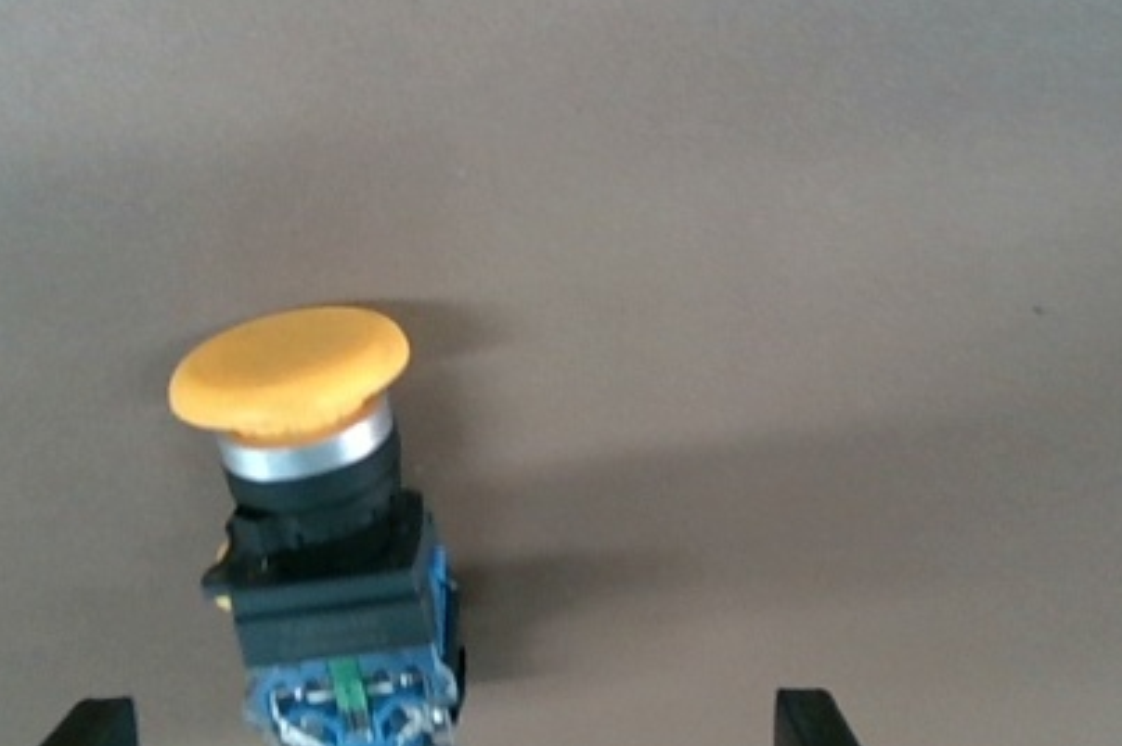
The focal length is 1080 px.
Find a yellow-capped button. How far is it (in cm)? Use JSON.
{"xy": [285, 379], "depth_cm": 16.8}
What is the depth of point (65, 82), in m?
0.180
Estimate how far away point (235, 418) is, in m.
0.166
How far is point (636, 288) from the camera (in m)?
0.195
